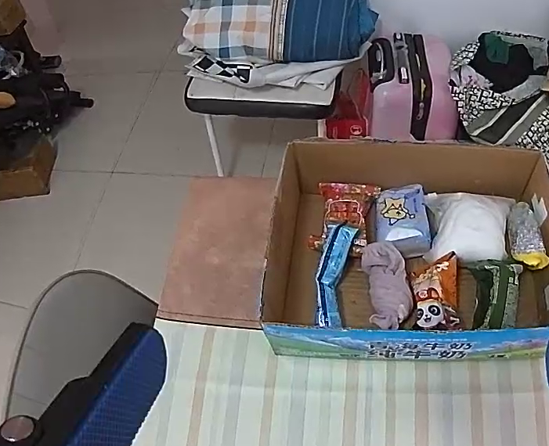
Prompt: In this photo, does the spot at pixel (x=449, y=111) lie less than 2.5 m from the point the shot was taken from? Reply YES or NO.
Response: YES

Prompt: Depth to the spot at pixel (x=478, y=318), please. (Unit: m)
Response: That's 0.515 m.

Prompt: depth from camera for the spot at pixel (x=298, y=52)
(Unit: m)
Response: About 1.188 m from the camera.

Prompt: Of the spot at pixel (x=146, y=100) and the spot at pixel (x=37, y=104), is the latter farther from the camera? Reply YES or NO.
Response: NO

